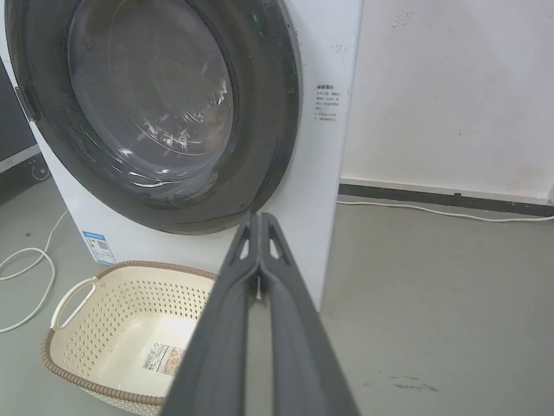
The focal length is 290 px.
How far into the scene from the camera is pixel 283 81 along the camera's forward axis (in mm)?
323

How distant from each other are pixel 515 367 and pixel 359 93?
29.67 inches

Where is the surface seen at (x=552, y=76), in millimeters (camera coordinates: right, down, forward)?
(718, -342, 750)

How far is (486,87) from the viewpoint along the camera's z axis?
793 millimetres

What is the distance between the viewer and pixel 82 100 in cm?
47.0

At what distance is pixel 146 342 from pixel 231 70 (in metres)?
0.566

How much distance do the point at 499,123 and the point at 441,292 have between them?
20.35 inches

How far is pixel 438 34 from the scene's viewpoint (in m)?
0.748

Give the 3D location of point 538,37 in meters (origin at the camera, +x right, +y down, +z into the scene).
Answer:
(0.650, -0.423, 0.710)

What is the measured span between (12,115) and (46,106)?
842 mm

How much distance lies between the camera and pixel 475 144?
87.6cm

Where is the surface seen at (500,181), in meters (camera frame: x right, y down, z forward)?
(0.698, -0.083, 0.924)

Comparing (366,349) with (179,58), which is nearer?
(179,58)

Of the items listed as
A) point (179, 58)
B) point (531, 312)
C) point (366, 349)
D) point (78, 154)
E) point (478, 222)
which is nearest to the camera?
point (179, 58)

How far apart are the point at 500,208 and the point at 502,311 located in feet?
1.386

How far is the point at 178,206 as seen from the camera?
49.0 centimetres

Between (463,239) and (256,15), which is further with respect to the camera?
(463,239)

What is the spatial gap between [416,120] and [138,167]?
31.09 inches

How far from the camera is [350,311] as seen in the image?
26.51 inches

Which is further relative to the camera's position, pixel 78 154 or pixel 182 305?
pixel 182 305

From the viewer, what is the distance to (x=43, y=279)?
2.366 feet

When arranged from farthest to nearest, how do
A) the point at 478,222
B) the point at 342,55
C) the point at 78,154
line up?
1. the point at 478,222
2. the point at 78,154
3. the point at 342,55

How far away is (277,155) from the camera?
37.8cm
